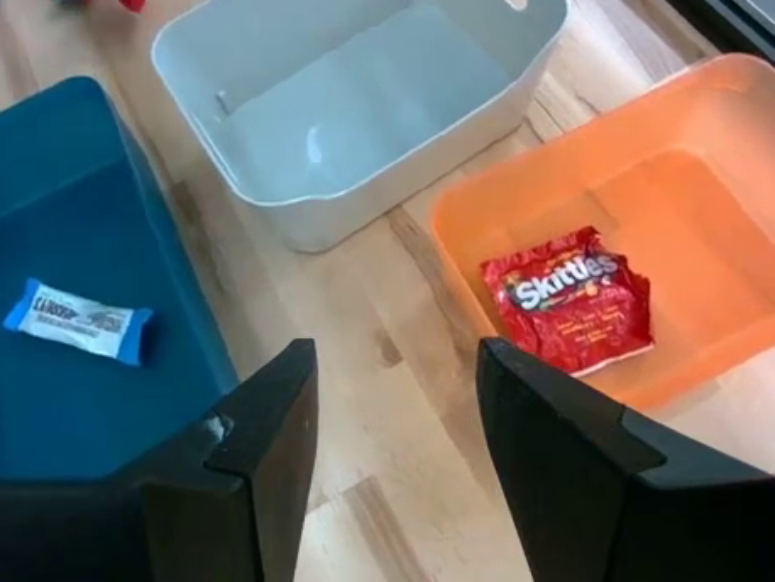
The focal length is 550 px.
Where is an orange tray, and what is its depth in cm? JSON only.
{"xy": [769, 159], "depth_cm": 27.9}
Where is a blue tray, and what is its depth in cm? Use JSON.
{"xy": [22, 175], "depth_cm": 34.7}
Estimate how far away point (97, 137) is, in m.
0.348
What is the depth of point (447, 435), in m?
0.287
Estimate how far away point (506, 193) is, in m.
0.284
